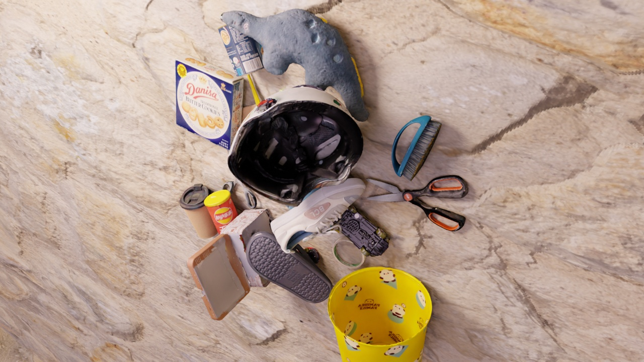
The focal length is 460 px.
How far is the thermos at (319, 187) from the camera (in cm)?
106.1
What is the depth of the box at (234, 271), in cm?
116.2
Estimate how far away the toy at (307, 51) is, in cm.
90.1
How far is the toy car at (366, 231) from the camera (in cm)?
107.0
